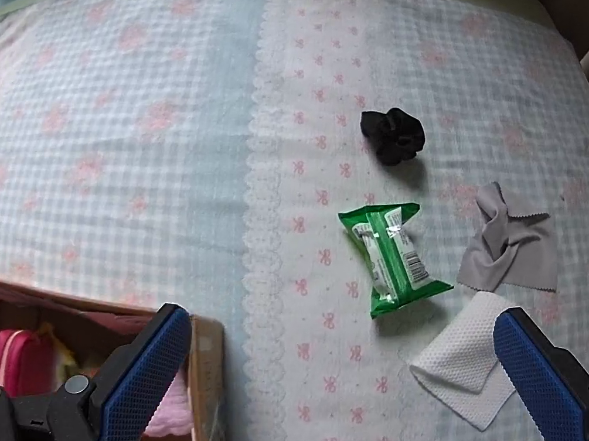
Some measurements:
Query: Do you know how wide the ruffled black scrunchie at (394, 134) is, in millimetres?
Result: 58mm.
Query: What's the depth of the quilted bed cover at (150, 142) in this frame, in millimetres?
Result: 357mm.
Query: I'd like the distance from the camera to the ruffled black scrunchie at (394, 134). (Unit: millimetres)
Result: 353mm.
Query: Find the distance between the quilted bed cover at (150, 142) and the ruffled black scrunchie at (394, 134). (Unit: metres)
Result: 0.266m.
